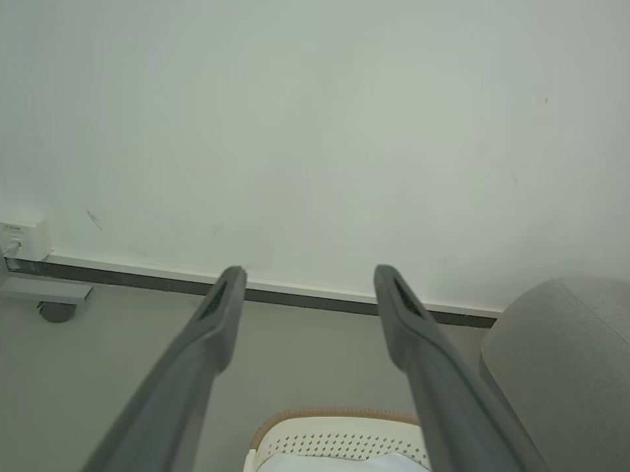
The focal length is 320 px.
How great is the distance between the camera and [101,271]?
2.389 ft

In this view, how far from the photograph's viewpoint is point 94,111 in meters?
0.581

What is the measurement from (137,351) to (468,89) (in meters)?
0.832

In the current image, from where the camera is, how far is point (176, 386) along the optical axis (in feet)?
0.215

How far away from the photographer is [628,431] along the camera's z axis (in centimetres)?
39.9

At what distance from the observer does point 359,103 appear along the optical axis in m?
0.623

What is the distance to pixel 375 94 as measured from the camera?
2.026ft

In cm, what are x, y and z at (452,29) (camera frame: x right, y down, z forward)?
(24.1, -36.4, 57.7)

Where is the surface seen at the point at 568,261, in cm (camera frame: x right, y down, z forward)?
(67.4, 6.8, 85.8)

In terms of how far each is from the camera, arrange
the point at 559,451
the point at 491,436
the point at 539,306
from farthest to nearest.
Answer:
1. the point at 539,306
2. the point at 559,451
3. the point at 491,436

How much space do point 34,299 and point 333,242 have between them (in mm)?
638

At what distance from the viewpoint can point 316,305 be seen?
0.849m

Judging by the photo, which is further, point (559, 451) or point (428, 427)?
point (559, 451)

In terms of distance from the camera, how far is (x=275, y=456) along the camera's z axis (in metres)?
0.449

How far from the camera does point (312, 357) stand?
28.10 inches

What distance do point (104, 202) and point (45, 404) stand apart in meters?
0.396

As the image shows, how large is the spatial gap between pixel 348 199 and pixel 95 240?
582 mm

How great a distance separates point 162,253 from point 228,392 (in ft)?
1.161

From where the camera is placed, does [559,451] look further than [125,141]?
No

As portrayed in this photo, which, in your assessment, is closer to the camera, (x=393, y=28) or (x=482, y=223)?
(x=393, y=28)

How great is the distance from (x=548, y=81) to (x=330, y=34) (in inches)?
17.07

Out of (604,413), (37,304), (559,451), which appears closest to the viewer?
(604,413)

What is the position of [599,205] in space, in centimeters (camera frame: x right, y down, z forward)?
(68.4, -7.4, 77.7)
